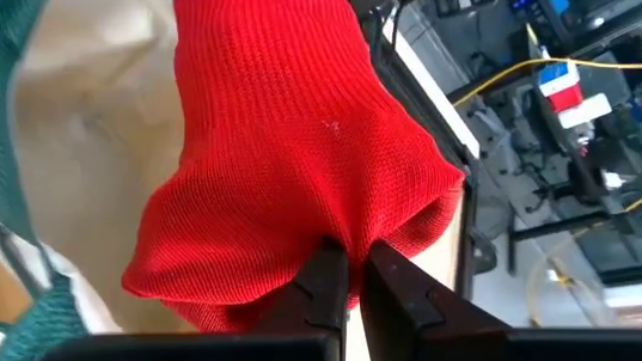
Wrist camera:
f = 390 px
distance camera the point at (0, 271)
a) 0.20m
b) 0.41m
Answer: a
Looking at this photo, is the point at (422, 264) or the point at (188, 293) farther from where the picture was taken?
a) the point at (422, 264)
b) the point at (188, 293)
Answer: a
I want to know how far the point at (330, 230) is from the camera.
a) 0.39m
b) 0.10m
c) 0.05m
d) 0.20m
Answer: b
need distance the point at (185, 184) to the point at (0, 271)
a) 0.27m
b) 0.17m
c) 0.06m
d) 0.10m
Answer: b
How far apart, point to point, are the point at (362, 19) and the point at (422, 264)?
a) 0.36m
b) 0.11m
c) 0.20m
Answer: a
Answer this for the image: the point at (185, 184) closer to the camera than the point at (362, 19)?
a) Yes
b) No
Answer: a
Give me the direct distance from the point at (330, 230) to the point at (188, 293).
a) 0.18m
b) 0.07m
c) 0.11m
d) 0.04m
Answer: d
Say the depth of the point at (228, 273).
a) 0.23m
b) 0.11m
c) 0.16m
Answer: b
